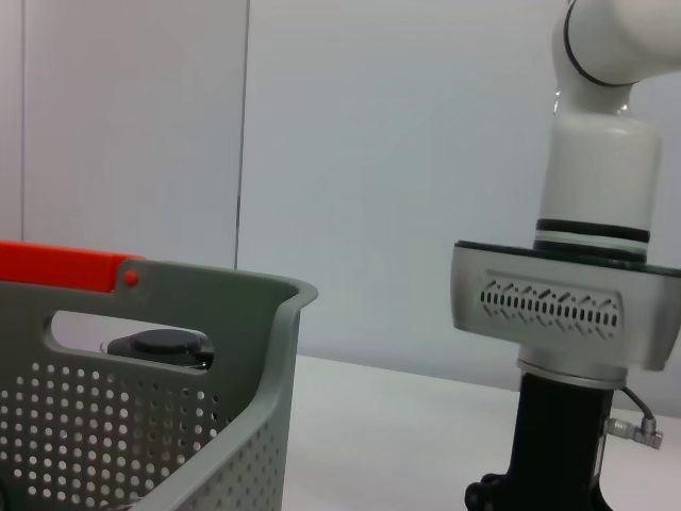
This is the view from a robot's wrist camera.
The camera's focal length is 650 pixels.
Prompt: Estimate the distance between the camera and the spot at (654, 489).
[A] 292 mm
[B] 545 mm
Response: B

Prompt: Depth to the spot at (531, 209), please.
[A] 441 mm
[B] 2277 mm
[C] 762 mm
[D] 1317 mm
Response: C

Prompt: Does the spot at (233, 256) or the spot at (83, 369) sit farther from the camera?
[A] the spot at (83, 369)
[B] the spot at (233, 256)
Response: B

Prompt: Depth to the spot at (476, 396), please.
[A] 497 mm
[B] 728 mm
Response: B

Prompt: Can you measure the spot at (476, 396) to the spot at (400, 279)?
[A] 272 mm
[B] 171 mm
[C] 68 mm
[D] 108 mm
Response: B

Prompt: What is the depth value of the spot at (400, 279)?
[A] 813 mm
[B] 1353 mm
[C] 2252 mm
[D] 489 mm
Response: A

